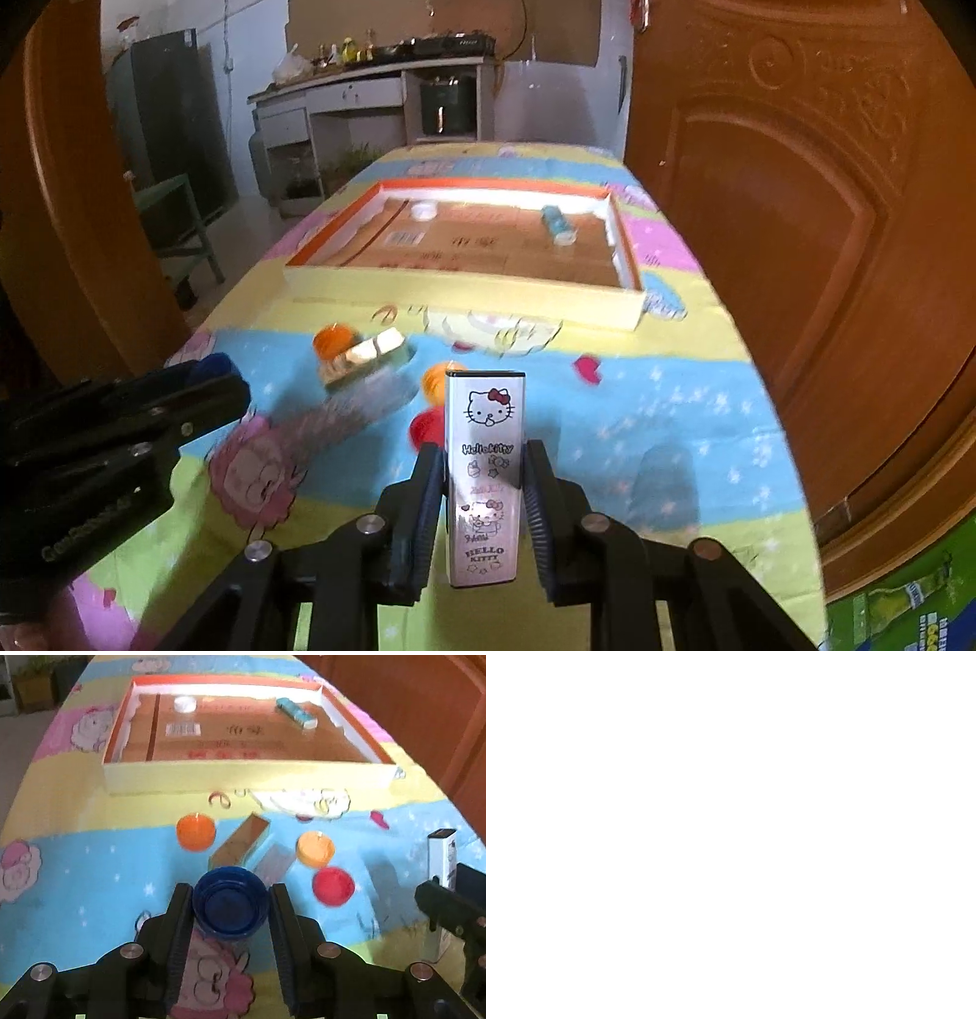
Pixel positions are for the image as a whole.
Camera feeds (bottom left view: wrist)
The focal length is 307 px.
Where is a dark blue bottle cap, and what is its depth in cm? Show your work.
Location: (231, 908)
Edge pixels: (230, 866), (230, 941)
Apparent size = 941 - 866 = 75 px
Real size ≈ 3.0 cm
Distance from the camera = focal length · real size / apparent size = 307 · 3.0 / 75 = 12.3 cm
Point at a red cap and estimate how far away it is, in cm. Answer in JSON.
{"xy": [333, 885], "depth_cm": 21.6}
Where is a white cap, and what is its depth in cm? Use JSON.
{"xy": [184, 703], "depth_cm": 39.2}
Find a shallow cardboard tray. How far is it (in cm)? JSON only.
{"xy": [247, 777], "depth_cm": 28.0}
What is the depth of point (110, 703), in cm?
41.3
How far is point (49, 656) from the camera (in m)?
1.430
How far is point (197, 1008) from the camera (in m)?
0.151
